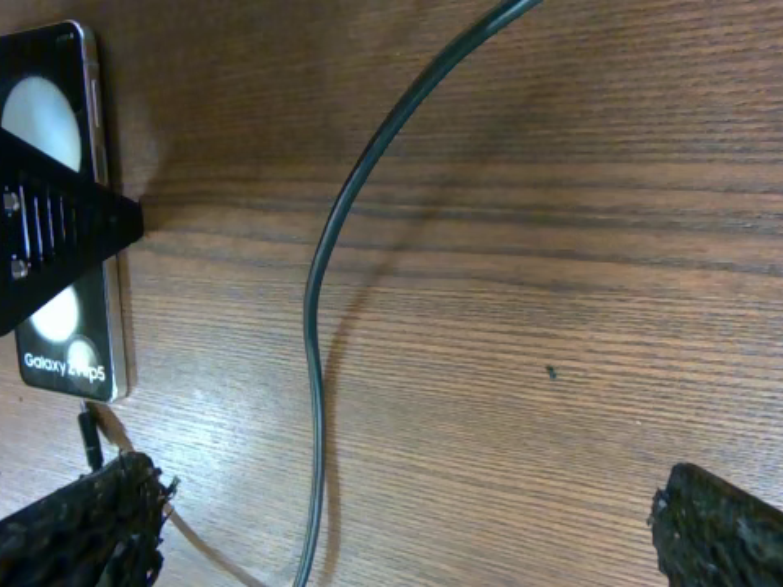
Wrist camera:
Q: sideways + vertical offset from gripper axis to the phone
Report lengths in centimeters.
A: 16.3 centimetres to the left / 6.7 centimetres up
Q: If we only count the gripper's forward direction, how far is the phone from the fingertips? Report lengths in centimeters.
A: About 17.3 centimetres
